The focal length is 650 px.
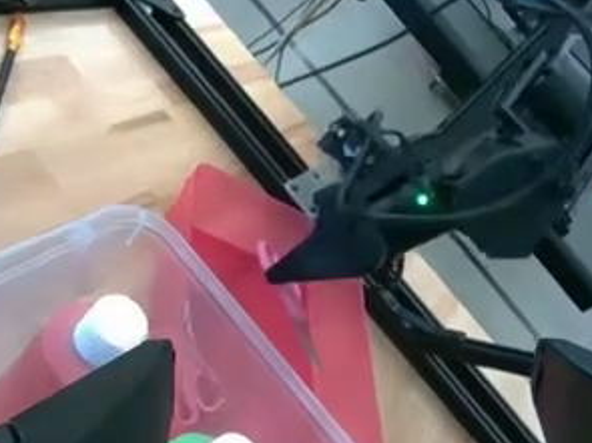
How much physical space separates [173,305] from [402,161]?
0.629ft

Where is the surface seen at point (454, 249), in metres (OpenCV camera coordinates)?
(0.725, 0.131, 2.967)

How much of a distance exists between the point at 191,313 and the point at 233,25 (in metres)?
2.629

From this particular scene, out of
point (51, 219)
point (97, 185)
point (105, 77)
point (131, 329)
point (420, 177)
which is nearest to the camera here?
point (131, 329)

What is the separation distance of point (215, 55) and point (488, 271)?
8.286ft

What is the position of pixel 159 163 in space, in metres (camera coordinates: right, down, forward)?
(-0.133, -0.056, 0.638)

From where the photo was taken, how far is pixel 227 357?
1.236 ft

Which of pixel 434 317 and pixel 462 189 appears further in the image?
pixel 434 317

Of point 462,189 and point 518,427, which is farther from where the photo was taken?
point 518,427

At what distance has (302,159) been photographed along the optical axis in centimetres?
79.3

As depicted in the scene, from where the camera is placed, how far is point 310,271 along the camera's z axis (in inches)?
19.42

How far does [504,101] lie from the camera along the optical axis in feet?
1.420

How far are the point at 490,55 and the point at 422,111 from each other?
8.048 feet

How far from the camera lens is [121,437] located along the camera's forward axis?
0.264ft

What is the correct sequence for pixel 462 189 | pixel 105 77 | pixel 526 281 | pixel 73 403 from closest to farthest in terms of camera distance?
1. pixel 73 403
2. pixel 462 189
3. pixel 105 77
4. pixel 526 281

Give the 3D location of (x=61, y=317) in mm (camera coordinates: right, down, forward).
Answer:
(-109, 45, 299)

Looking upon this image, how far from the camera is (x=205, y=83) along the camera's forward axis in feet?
2.449

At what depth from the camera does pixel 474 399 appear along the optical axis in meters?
0.719

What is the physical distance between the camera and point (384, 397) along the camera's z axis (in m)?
0.646

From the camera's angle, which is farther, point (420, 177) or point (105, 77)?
point (105, 77)

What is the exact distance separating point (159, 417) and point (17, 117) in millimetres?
519

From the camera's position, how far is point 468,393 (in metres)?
0.717

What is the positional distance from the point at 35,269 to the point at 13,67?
0.350 m
